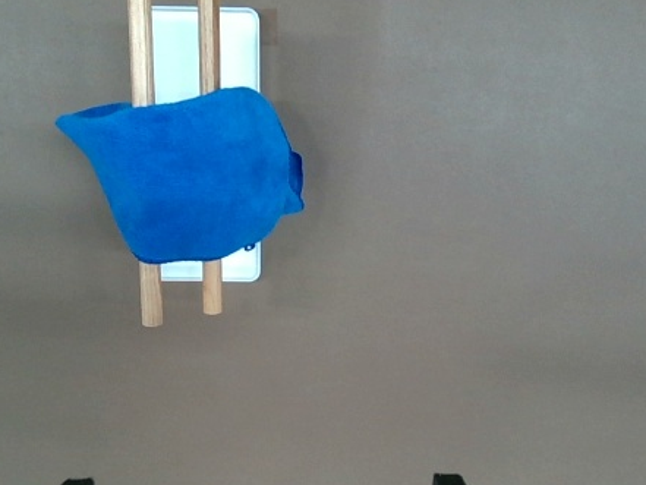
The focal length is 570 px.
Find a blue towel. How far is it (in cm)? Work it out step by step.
Position in the image: (199, 176)
Edges: (173, 103), (194, 260)
Span in pixels = √((194 - 173)² + (260 - 103)²) = 158 px
Physical span ≈ 11.1 cm
Distance from the camera = focal length · physical span / span in pixels = 570 · 11.1 / 158 = 40.0 cm
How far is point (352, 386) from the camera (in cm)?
57.1
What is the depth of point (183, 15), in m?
0.484
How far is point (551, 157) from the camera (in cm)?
52.0
